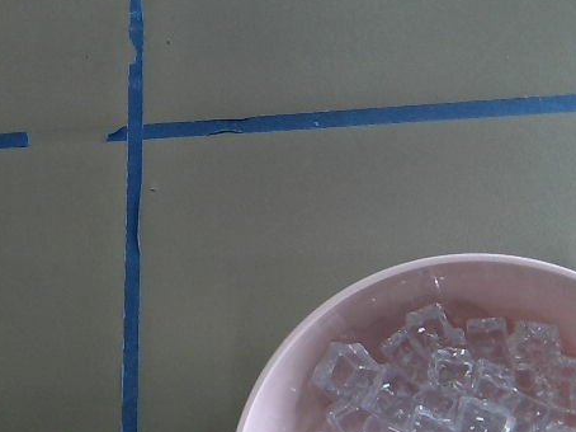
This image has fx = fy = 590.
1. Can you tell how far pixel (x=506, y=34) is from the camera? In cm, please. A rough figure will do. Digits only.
36
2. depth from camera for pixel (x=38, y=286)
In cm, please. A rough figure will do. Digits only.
36
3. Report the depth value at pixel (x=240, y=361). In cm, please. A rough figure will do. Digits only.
34
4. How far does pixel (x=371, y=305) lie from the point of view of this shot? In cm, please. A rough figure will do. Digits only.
27
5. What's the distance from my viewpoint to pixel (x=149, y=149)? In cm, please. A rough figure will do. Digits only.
37
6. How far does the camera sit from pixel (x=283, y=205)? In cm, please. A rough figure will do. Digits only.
35
